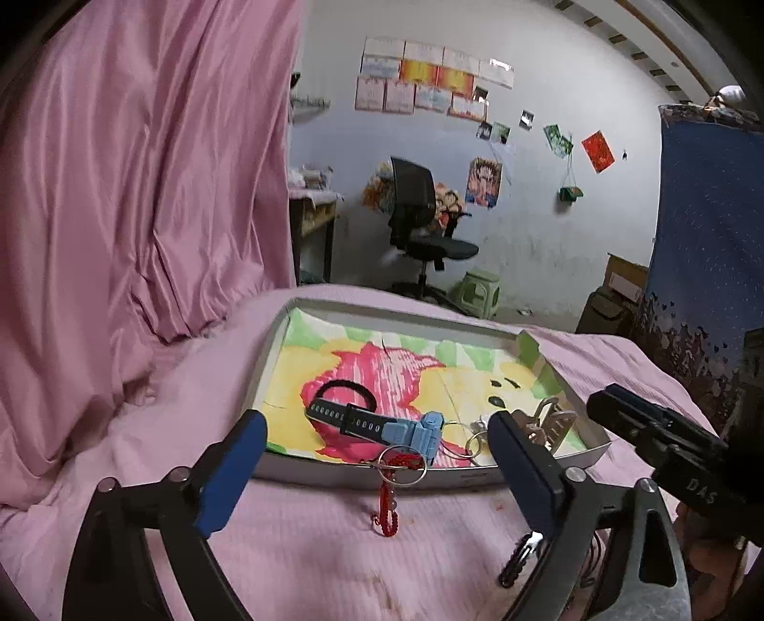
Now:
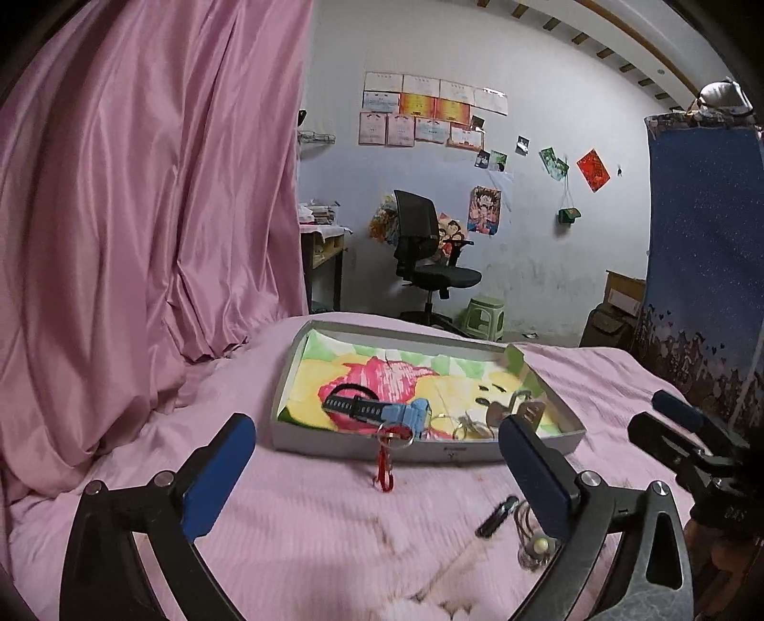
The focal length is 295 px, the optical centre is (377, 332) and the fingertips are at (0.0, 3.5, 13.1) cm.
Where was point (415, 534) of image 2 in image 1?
[427, 594]
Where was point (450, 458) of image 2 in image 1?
[466, 484]
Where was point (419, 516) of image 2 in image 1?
[431, 569]
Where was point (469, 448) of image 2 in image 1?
[489, 473]
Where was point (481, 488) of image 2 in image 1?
[501, 521]
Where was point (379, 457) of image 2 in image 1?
[381, 493]
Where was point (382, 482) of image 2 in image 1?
[383, 525]
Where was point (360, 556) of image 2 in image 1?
out of view
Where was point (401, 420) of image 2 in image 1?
[409, 444]
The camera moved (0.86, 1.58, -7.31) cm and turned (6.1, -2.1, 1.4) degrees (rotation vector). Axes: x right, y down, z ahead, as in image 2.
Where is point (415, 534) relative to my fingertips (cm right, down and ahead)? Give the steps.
Match in image 1: (427, 594)
Lens distortion: too large to triangulate
Depth: about 17.2 cm
Right of the camera: about 2.7 cm
Down from the camera: about 14.3 cm
Offset = (right, down, depth) - fingertips = (2.7, 14.3, 17.2) - (0.0, 3.5, 13.1) = (2.7, 10.8, 4.1) cm
Between the fingers? no
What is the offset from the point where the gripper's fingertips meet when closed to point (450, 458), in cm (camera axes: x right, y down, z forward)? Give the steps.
Match in image 1: (466, 484)
Lens distortion: too large to triangulate
Depth: about 25.2 cm
Right of the camera: about 6.9 cm
Down from the camera: about 11.8 cm
Offset = (right, down, depth) - fingertips = (6.9, 11.8, 25.2) - (0.0, 3.5, 13.1) = (6.9, 8.3, 12.1) cm
Between the fingers? no
